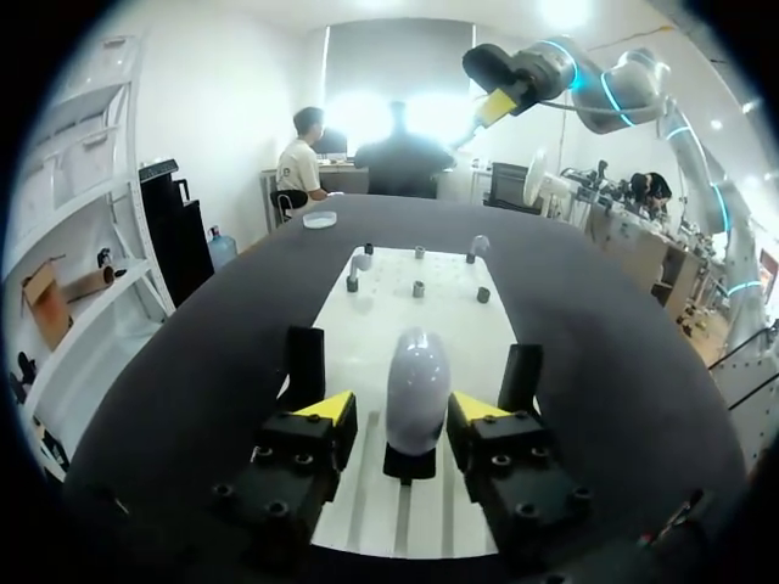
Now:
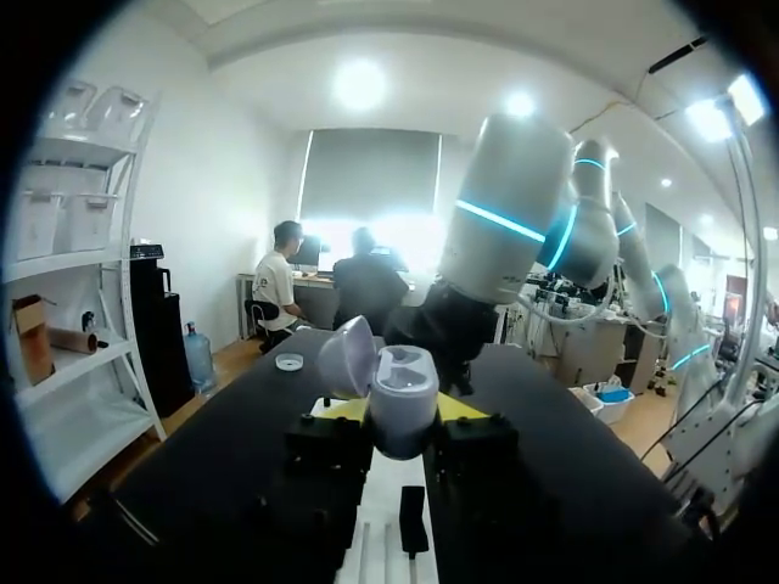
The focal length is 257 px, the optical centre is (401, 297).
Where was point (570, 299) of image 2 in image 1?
[614, 203]
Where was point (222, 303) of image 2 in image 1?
[246, 203]
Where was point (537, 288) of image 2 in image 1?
[579, 186]
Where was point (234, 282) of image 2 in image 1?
[258, 181]
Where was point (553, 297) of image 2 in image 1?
[595, 198]
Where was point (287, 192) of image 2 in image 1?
[307, 87]
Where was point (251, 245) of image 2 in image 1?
[273, 144]
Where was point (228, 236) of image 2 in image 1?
[246, 137]
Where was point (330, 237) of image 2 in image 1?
[358, 124]
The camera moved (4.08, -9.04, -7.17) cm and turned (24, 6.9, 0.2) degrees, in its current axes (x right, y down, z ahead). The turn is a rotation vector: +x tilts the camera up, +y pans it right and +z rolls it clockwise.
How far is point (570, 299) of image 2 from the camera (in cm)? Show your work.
Same point in image 1: (614, 203)
Lens distortion: too large to triangulate
Estimated depth ≈ 174.8 cm
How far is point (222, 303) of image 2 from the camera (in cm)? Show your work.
Same point in image 1: (246, 203)
Lens distortion: too large to triangulate
Estimated depth ≈ 194.1 cm
